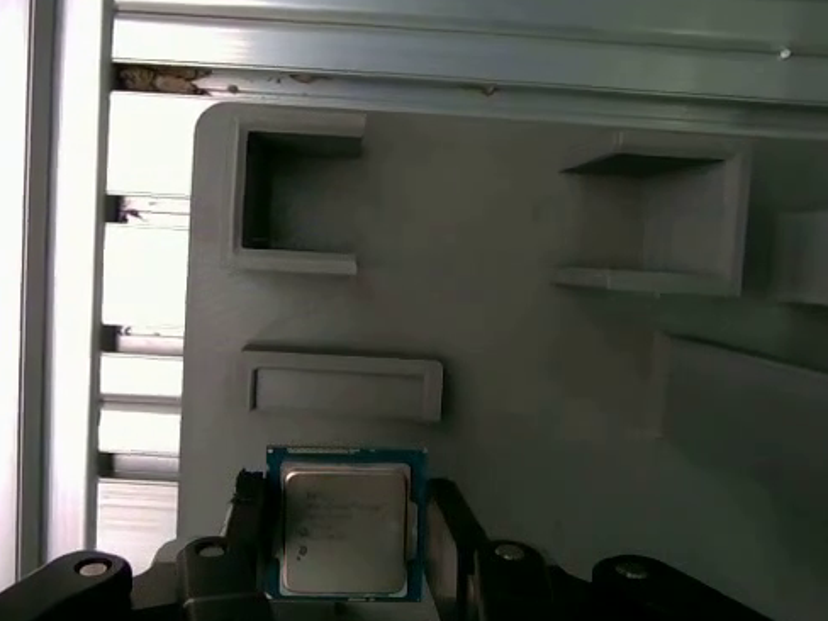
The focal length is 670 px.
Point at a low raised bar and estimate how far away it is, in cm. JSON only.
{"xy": [341, 387], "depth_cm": 19.2}
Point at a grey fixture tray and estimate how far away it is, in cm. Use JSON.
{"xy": [525, 328], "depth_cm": 20.0}
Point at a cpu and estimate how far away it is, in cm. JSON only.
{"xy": [345, 530], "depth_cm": 15.5}
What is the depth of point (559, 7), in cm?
20.2
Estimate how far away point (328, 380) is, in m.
0.19
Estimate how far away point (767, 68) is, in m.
0.20
